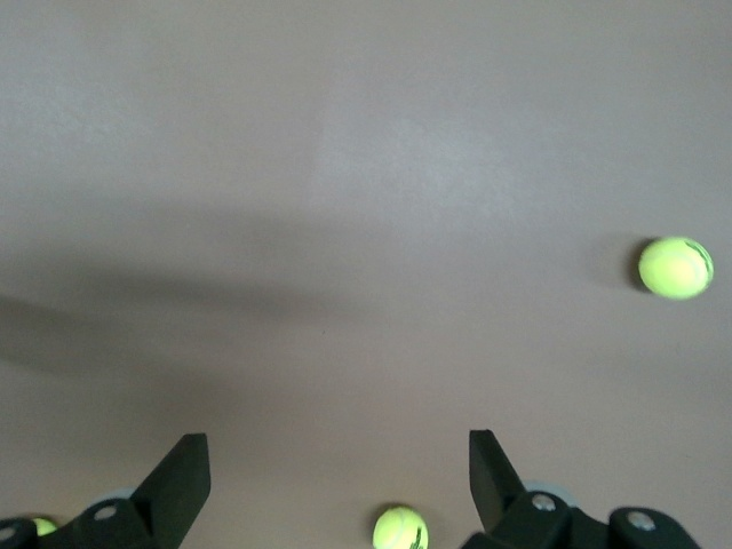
1. how far is the spot at (499, 309) from the spot at (17, 444) in real life
(A) 38.5 cm
(B) 61.9 cm
B
2. Work out how far the spot at (557, 310) is from the camera's viewpoint.
(A) 30.3 cm
(B) 52.3 cm
(C) 90.4 cm
(D) 156.2 cm
B
3. The spot at (480, 103) closer than 120 cm to the lens?
(A) Yes
(B) No
A
4. I'd like the distance from the camera to the spot at (17, 444).
(A) 55.0 cm
(B) 97.2 cm
(C) 303.4 cm
(D) 171.7 cm
A
5. Calculate the distance from the spot at (557, 310) to the spot at (352, 70).
(A) 16.4 cm
(B) 172.1 cm
(C) 78.6 cm
(D) 35.9 cm
D
6. Between the spot at (674, 388) and the spot at (352, 70), what's closest to the camera?
(A) the spot at (674, 388)
(B) the spot at (352, 70)
B
7. Tell me how far into the scene the spot at (499, 309) sits, measured from the camera.
(A) 111.6 cm
(B) 52.3 cm
B
8. What's the distance to the spot at (360, 320) from the camera position?
(A) 52.4 cm
(B) 89.3 cm
A
